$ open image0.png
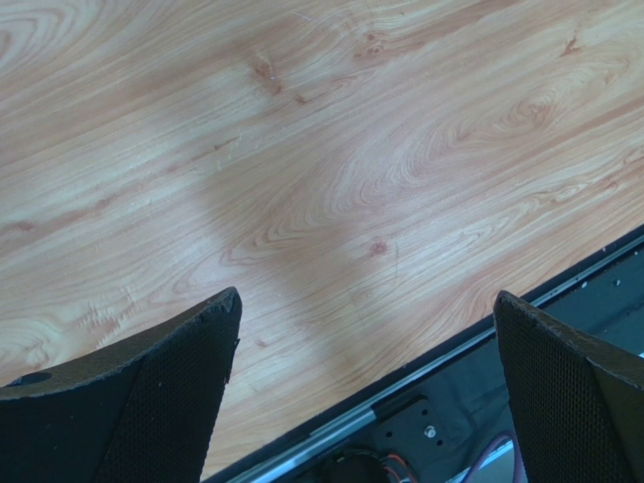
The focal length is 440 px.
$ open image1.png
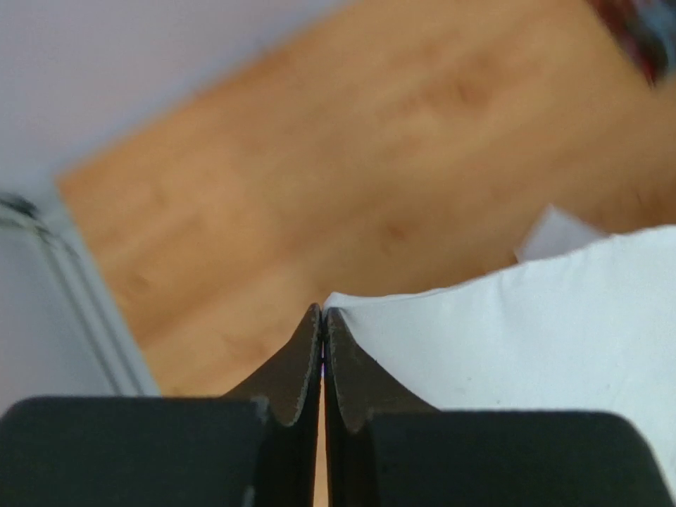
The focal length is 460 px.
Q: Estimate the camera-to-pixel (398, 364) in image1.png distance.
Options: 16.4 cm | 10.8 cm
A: 16.4 cm
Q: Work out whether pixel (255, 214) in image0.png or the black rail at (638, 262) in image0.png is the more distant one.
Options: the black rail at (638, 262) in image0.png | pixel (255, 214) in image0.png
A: the black rail at (638, 262) in image0.png
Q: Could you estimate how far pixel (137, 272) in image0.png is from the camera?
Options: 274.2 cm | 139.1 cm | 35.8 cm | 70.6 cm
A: 35.8 cm
